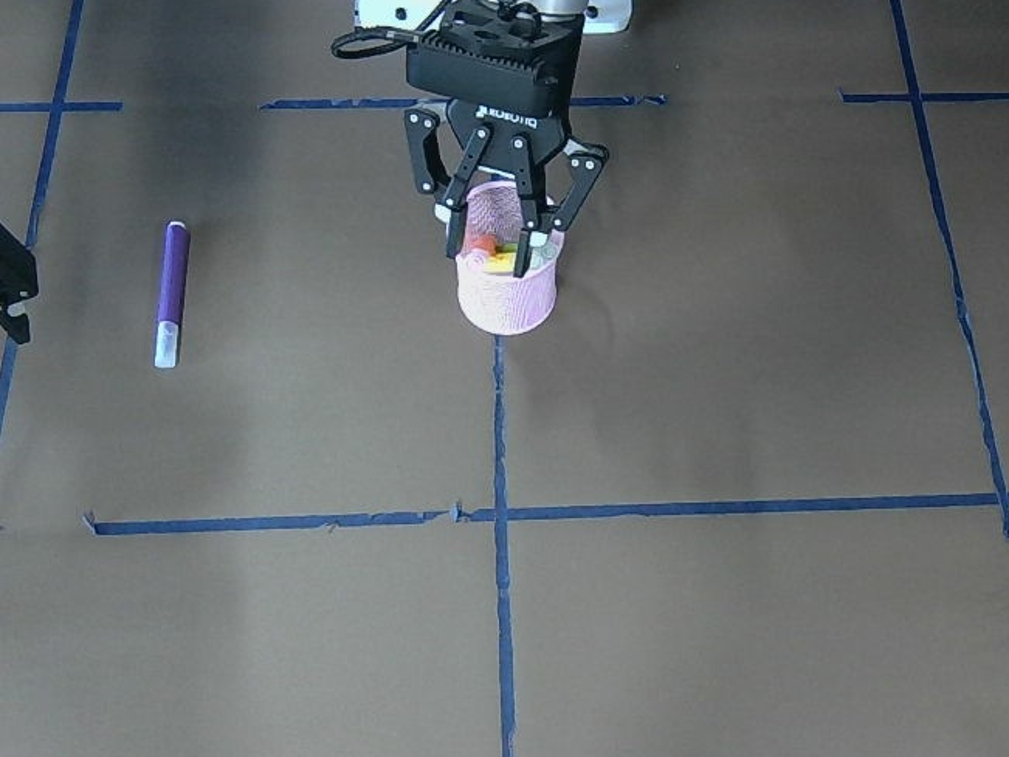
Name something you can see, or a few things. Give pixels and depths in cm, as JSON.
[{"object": "purple highlighter pen", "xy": [172, 307], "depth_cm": 88.2}]
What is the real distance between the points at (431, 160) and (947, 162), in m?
0.52
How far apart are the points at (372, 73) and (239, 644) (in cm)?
53.3
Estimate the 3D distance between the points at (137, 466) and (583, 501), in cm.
35.1
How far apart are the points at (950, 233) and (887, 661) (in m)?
0.39
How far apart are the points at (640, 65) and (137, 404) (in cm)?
54.7
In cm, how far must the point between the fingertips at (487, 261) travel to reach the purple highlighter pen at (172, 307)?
29.3
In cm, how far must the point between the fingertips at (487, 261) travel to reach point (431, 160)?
8.2
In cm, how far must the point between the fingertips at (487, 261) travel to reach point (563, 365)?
15.2
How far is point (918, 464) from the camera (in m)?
0.87
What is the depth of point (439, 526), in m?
0.83
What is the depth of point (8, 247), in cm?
61.2
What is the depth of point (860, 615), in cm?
81.3
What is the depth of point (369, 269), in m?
0.92
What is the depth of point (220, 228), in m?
0.93
